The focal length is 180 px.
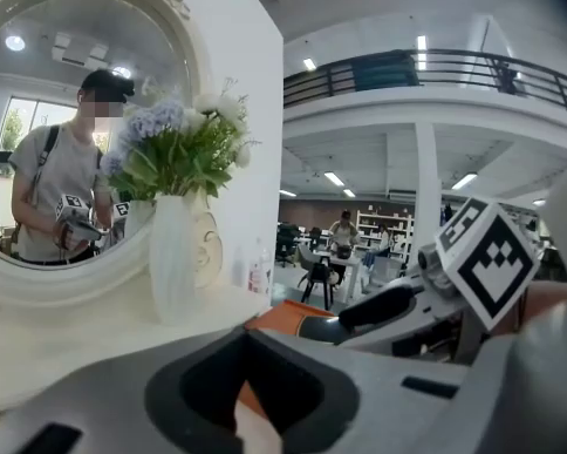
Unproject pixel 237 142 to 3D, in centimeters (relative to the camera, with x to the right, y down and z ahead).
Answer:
(-6.9, -13.6, 26.2)

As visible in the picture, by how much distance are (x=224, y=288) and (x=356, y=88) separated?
3.141 metres

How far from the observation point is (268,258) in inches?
19.45

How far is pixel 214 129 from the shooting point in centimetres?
22.6

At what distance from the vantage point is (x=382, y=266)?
2.833m

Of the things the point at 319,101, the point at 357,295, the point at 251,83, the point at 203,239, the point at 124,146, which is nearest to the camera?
the point at 124,146

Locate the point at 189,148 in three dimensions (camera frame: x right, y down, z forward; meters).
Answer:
(-0.125, -0.111, 0.211)

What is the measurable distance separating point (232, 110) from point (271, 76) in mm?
611

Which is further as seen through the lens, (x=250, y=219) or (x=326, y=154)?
(x=326, y=154)

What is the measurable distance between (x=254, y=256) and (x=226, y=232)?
10.4cm

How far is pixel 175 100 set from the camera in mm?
169

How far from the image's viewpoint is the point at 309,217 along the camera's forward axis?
5.250 metres

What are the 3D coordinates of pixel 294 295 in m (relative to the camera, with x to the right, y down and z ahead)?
(0.200, 1.080, 2.734)

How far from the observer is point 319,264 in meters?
1.920

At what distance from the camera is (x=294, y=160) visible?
12.711ft

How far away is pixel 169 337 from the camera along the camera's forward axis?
0.656ft

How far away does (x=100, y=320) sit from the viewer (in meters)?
0.161

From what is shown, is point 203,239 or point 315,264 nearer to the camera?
point 203,239

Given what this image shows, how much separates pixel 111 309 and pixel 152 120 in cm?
29.0

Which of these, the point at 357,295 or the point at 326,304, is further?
the point at 357,295

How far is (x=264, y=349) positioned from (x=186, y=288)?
0.683 ft

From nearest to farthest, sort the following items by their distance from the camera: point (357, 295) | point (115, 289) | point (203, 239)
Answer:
point (115, 289)
point (203, 239)
point (357, 295)

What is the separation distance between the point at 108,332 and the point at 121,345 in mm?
41
